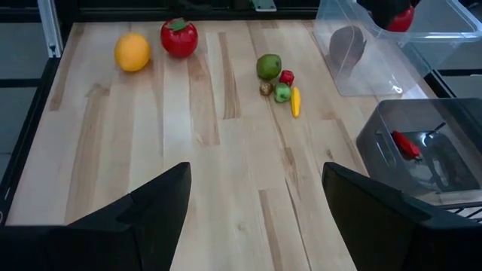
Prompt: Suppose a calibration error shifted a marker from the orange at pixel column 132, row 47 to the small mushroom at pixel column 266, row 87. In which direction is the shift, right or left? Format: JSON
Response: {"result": "right"}

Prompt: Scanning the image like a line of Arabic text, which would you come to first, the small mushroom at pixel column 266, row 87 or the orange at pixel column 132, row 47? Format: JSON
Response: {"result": "the small mushroom"}

